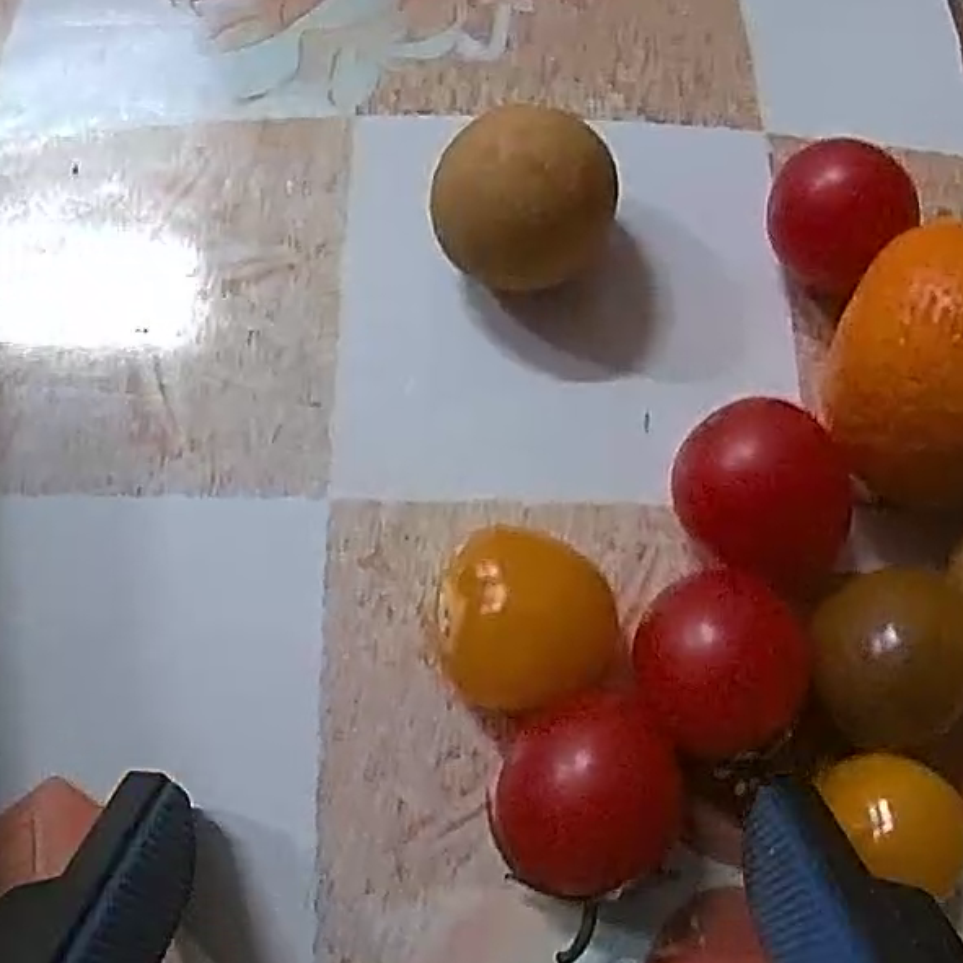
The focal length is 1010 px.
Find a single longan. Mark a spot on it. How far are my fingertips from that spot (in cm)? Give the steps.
Where the fingertips would meet: pixel (463, 787), depth: about 13.1 cm
Single longan: pixel (523, 197), depth: about 12.3 cm
Forward = object depth - fingertip depth = 12.3 - 13.1 = -0.8 cm
Right of the fingertips: about 0.8 cm
Down from the fingertips: about -7.6 cm
Straight-line distance = sqrt(forward^2 + right^2 + down^2) = sqrt((-0.8)^2 + 0.8^2 + (-7.6)^2) = 7.7 cm
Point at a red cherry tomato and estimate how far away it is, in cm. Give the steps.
Pixel: (589, 795)
Opposite edges: (494, 843), (678, 755)
Span in pixels = sqrt((678 - 494)^2 + (843 - 755)^2) = 204 px
Physical span: about 2.3 cm
Depth = focal length * physical span / span in pixels = 1010 * 2.3 / 204 = 11.4 cm
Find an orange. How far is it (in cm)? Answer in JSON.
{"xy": [947, 364], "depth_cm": 10.6}
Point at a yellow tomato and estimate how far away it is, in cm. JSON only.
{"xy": [893, 820], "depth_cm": 10.5}
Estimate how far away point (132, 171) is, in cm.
14.7
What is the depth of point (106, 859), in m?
0.093
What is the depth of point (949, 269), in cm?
10.7
